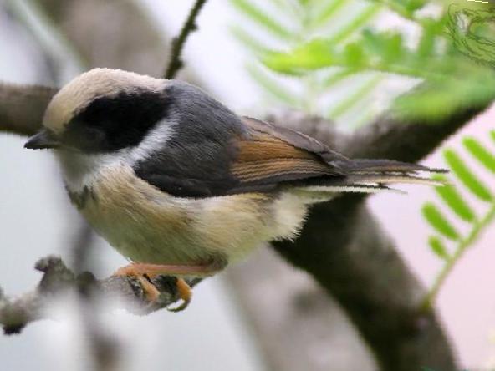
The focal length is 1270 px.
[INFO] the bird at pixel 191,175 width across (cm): 5.1
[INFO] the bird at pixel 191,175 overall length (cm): 9.8
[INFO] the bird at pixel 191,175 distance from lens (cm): 30.1
